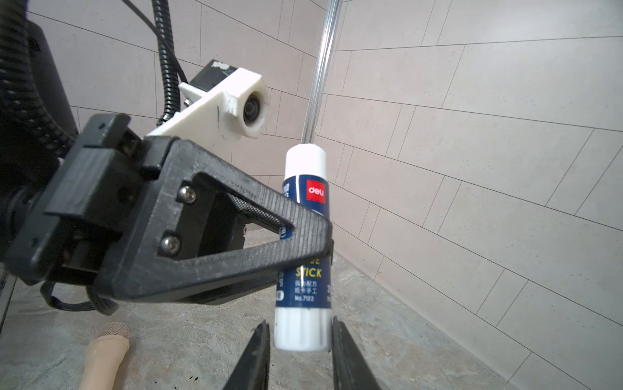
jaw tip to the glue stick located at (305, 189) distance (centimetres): 6.1
